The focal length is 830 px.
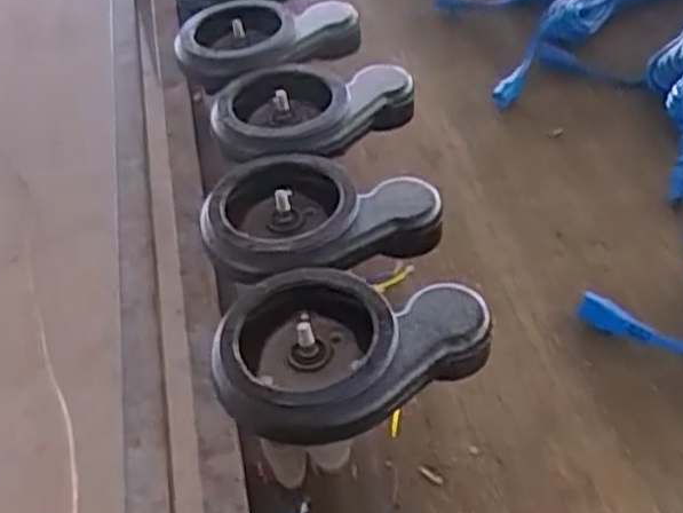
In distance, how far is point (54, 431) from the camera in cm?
157.4

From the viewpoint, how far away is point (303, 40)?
0.794 metres

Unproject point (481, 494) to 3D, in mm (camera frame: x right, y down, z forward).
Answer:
(106, 180, 633)

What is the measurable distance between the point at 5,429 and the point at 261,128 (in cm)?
117.6

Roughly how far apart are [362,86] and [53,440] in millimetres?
1127

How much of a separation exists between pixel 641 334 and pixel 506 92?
0.401 meters

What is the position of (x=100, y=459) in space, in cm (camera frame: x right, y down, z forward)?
(-51.7, 43.5, 176.4)

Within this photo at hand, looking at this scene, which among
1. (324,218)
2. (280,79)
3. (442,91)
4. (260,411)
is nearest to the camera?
(260,411)

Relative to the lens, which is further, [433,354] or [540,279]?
[540,279]

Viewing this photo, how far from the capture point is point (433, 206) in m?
0.605

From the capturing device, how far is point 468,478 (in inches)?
25.36

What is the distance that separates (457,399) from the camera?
0.702 m

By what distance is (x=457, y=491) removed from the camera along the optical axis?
63.9 cm

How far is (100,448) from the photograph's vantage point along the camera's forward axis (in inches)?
69.92

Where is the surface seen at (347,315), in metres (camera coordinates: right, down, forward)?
(0.004, 0.040, 0.567)

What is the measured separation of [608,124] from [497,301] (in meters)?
0.262

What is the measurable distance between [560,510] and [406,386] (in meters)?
0.202

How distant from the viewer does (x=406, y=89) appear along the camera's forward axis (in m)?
0.728

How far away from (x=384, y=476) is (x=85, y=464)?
1.279m

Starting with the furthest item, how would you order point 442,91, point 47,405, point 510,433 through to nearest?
point 47,405 → point 442,91 → point 510,433

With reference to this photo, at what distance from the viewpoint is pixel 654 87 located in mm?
992

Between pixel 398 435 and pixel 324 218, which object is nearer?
pixel 324 218

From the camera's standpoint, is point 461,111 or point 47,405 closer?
point 461,111
